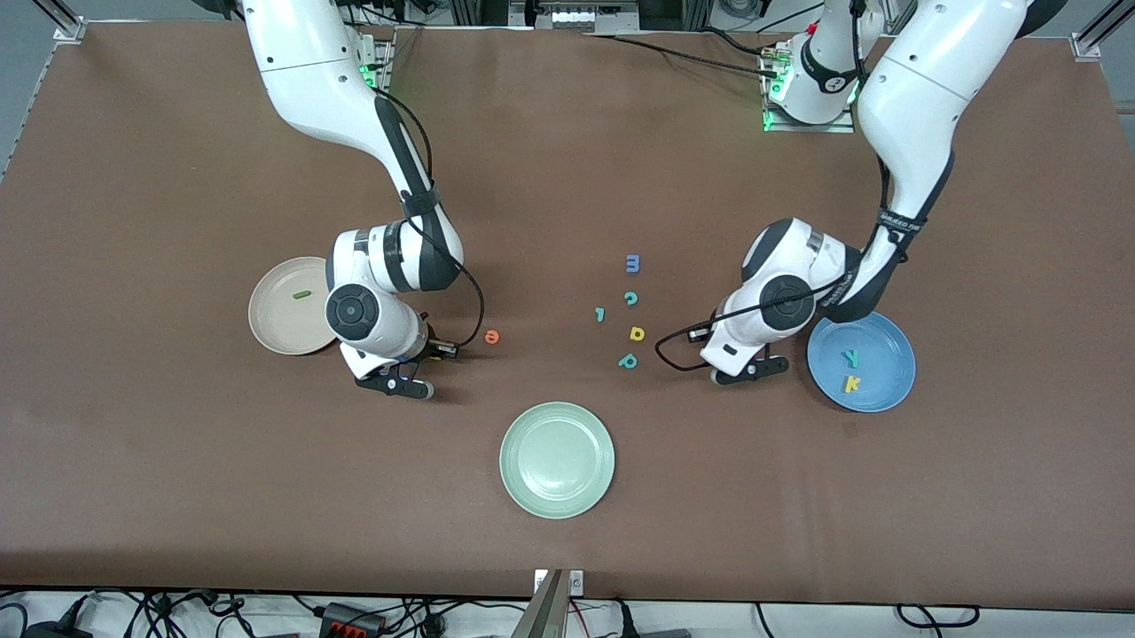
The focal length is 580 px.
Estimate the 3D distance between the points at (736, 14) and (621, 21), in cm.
44.6
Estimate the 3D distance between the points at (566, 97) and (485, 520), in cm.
89.1
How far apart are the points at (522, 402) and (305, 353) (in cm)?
42.2
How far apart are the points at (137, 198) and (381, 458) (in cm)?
77.4
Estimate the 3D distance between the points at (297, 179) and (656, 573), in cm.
105.0
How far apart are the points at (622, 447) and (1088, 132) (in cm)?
122.9
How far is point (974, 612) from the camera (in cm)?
95.3
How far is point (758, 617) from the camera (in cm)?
95.1
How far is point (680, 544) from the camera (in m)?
0.987
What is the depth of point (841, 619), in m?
0.953
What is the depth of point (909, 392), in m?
1.051
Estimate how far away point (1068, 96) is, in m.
1.283
